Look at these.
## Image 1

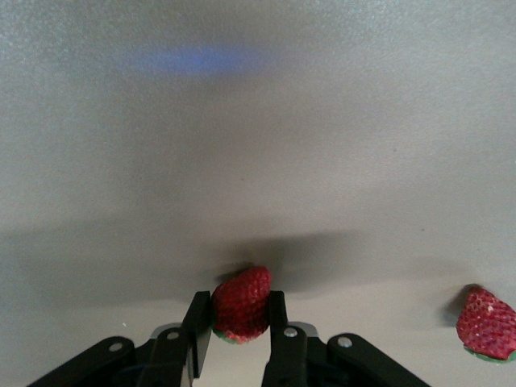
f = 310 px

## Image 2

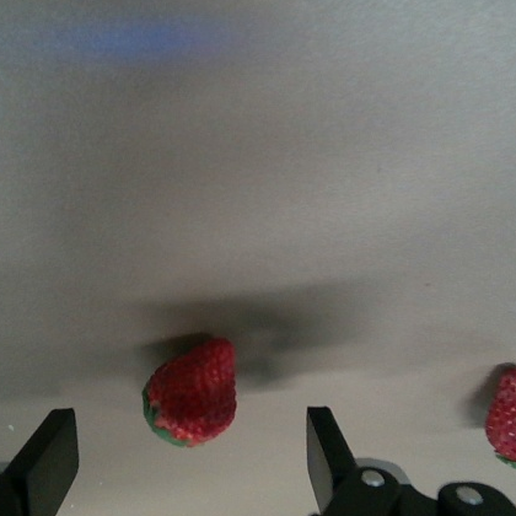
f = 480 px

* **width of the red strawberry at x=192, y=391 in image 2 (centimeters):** 3.3
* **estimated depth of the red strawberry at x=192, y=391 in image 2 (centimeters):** 15.5
